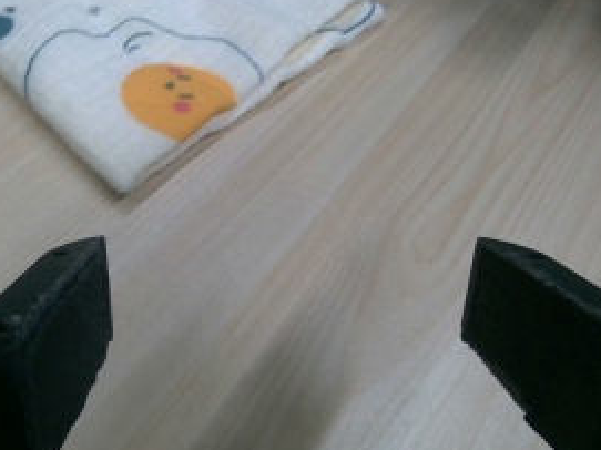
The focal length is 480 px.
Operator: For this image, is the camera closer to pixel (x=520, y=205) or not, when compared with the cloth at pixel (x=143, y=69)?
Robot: No.
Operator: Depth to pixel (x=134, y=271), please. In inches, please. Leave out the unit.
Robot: 5
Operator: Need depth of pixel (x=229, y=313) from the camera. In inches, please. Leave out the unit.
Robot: 5
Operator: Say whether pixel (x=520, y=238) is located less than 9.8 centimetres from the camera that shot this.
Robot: No.
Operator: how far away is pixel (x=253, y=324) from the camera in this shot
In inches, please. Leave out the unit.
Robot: 5
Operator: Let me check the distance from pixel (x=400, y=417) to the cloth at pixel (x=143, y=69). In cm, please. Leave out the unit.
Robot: 13
